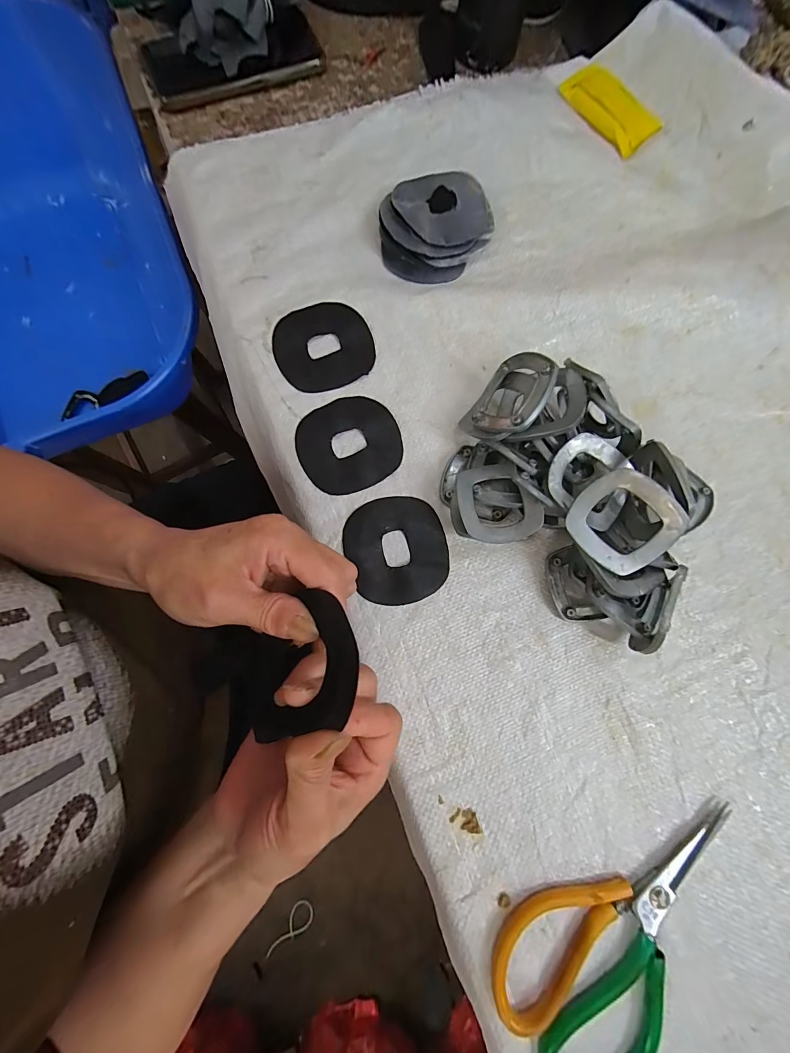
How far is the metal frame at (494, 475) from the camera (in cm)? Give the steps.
Edge pixels: (451, 509), (544, 509)
Real span ≈ 6.6 cm
Span in pixels = 544 - 451 = 93 px
Focal length ≈ 390 px
Depth = focal length · real span / span in pixels = 390 · 6.6 / 93 = 27.7 cm
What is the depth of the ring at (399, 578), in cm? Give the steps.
Edge pixels: (395, 496), (395, 606)
Real span ≈ 8.4 cm
Span in pixels = 606 - 496 = 110 px
Depth = focal length · real span / span in pixels = 390 · 8.4 / 110 = 29.8 cm
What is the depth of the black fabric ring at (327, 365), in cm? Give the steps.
Edge pixels: (272, 347), (375, 348)
Real span ≈ 8.7 cm
Span in pixels = √((375 - 272)² + (348 - 347)²) = 103 px
Depth = focal length · real span / span in pixels = 390 · 8.7 / 103 = 32.9 cm
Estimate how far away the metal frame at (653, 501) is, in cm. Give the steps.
Edge pixels: (588, 485), (661, 555)
Real span ≈ 6.5 cm
Span in pixels = √((661 - 588)² + (555 - 485)²) = 101 px
Depth = focal length · real span / span in pixels = 390 · 6.5 / 101 = 25.1 cm
